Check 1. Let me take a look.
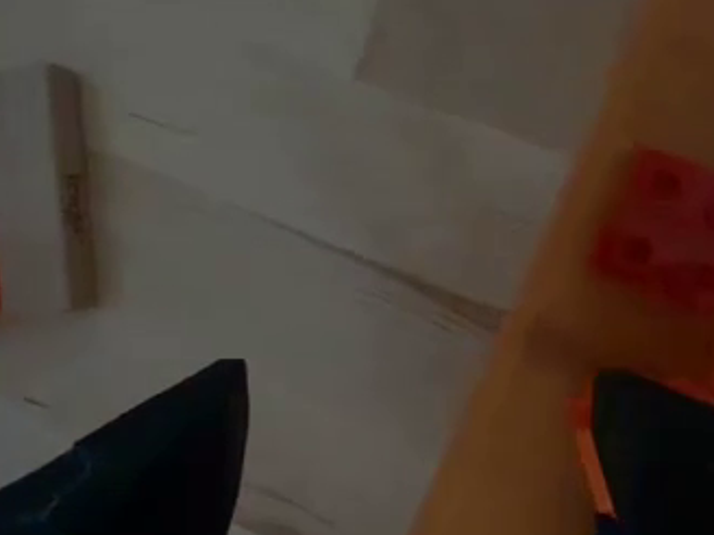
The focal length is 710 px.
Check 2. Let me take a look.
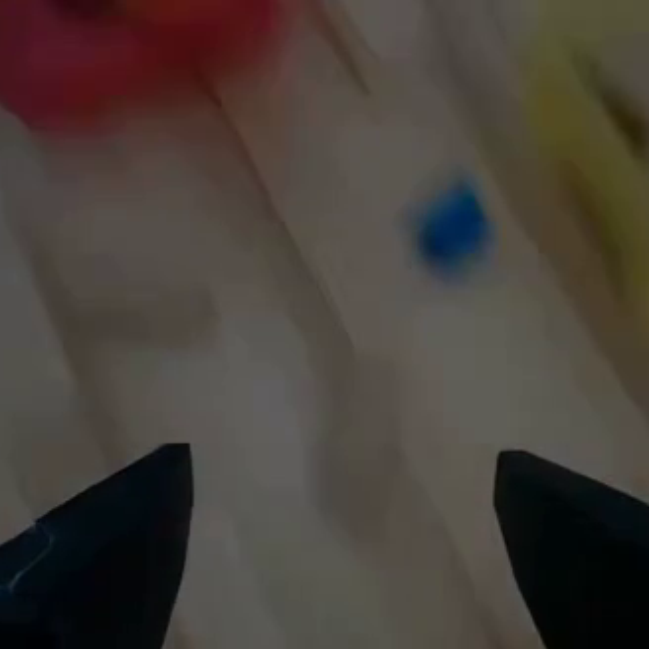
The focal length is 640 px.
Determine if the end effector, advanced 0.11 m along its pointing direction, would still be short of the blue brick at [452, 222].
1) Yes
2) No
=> 1
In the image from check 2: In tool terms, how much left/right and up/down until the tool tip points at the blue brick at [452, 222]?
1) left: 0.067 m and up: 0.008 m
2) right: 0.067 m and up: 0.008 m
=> 2
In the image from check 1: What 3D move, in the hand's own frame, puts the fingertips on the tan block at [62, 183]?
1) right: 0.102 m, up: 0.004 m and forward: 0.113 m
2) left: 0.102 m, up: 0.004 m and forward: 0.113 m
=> 2
